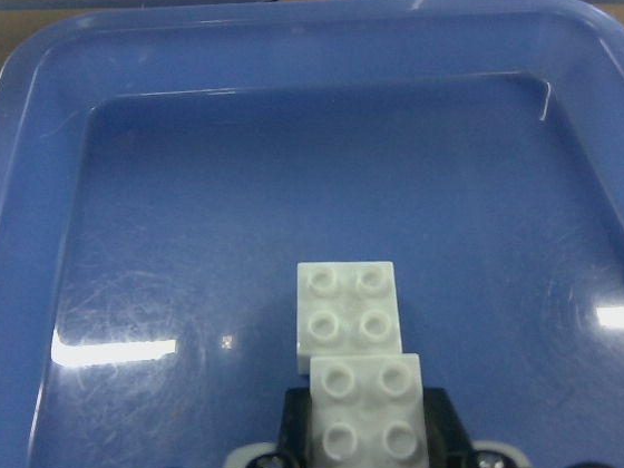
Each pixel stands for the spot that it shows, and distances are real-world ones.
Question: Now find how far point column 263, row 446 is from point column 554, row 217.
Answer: 142 mm.

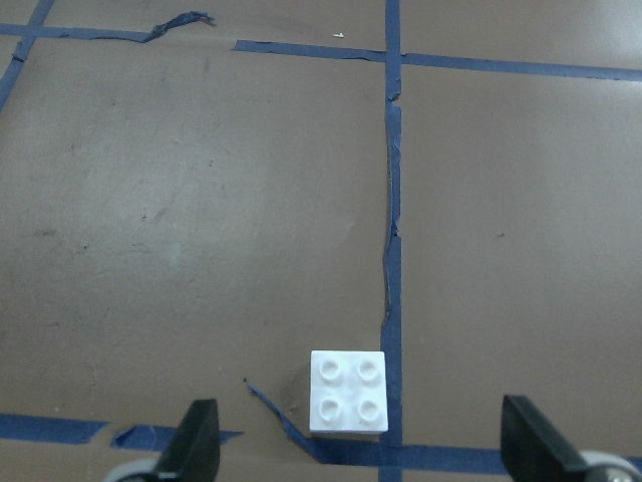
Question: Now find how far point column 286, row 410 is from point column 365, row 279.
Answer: 73 mm.

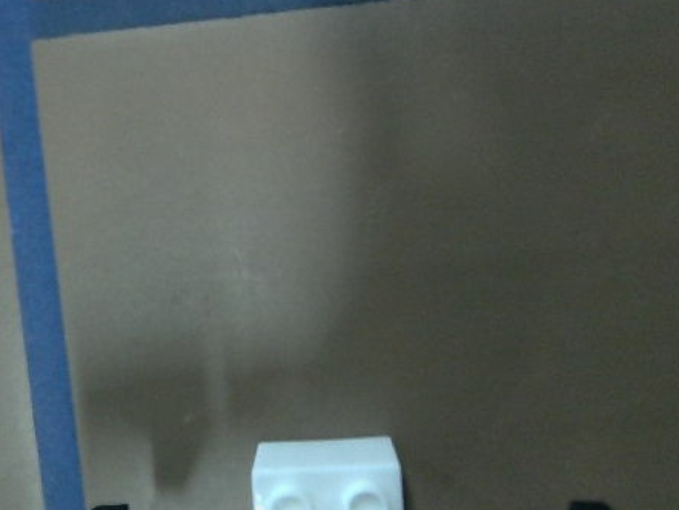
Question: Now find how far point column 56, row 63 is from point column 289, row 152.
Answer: 60 mm.

